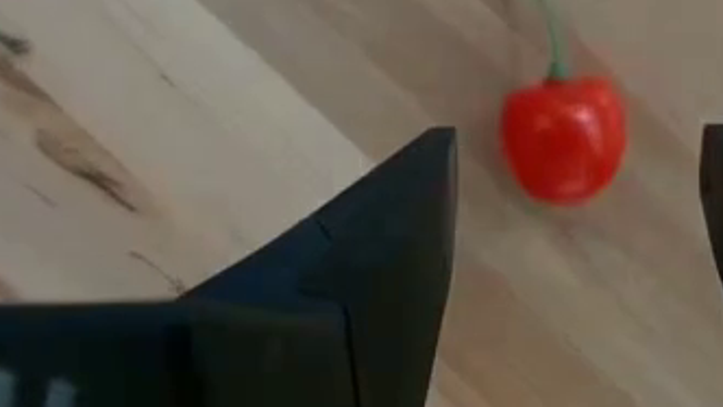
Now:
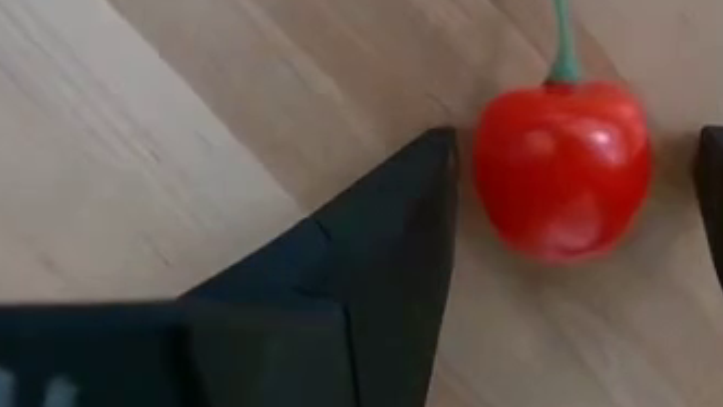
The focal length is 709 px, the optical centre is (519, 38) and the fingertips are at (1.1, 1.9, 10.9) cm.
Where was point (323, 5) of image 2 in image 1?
[394, 41]
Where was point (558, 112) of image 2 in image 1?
[555, 100]
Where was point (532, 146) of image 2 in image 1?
[539, 125]
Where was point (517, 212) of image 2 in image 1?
[533, 174]
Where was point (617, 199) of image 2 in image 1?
[601, 158]
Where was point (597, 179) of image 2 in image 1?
[585, 145]
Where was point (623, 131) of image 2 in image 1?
[602, 110]
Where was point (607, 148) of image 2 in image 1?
[590, 123]
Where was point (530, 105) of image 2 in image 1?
[534, 97]
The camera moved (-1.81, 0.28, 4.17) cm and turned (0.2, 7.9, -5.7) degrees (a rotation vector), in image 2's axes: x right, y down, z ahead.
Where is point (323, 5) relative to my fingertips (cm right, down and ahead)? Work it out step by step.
Same point in image 1: (394, 41)
Lens distortion: small
Without the rotation = (394, 41) rotated by (-0.2, -7.9, 5.7) degrees = (290, 26)
Shift in x = 290 - 323 = -33 px
Pixels from centre = 290 - 519 = -229 px
Depth = (focal length * move right - pixels from centre * move ahead) / shift = (709 * (-1.81) - (-229) * 4.17) / (-33) = (-1283.29 - (-954.93)) / (-33) = -328.36 / (-33) = 10.0 cm
Right of the camera = (x - centre x) * depth / focal length = (323 - 519) * 10.0 / 709 = -2.8 cm
Down from the camera = (y - centre y) * depth / focal length = (5 - 38) * 10.0 / 709 = -0.5 cm
Offset = (right, down, depth) - fingertips = (-2.8, -0.5, 10.0) - (1.1, 1.9, 10.9) = (-3.9, -2.4, -0.9) cm
Between the fingers? no
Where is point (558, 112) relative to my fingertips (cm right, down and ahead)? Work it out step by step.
Same point in image 1: (555, 100)
Lens distortion: small
Without the rotation = (555, 100) rotated by (-0.2, -7.9, 5.7) degrees = (451, 101)
Shift in x = 451 - 558 = -107 px
Pixels from centre = 451 - 519 = -68 px
Depth = (focal length * move right - pixels from centre * move ahead) / shift = (709 * (-1.81) - (-68) * 4.17) / (-107) = (-1283.29 - (-283.56)) / (-107) = -999.73 / (-107) = 9.3 cm
Right of the camera = (x - centre x) * depth / focal length = (558 - 519) * 9.3 / 709 = 0.5 cm
Down from the camera = (y - centre y) * depth / focal length = (112 - 38) * 9.3 / 709 = 1.0 cm
Offset = (right, down, depth) - fingertips = (0.5, 1.0, 9.3) - (1.1, 1.9, 10.9) = (-0.6, -0.9, -1.6) cm
Between the fingers? maybe
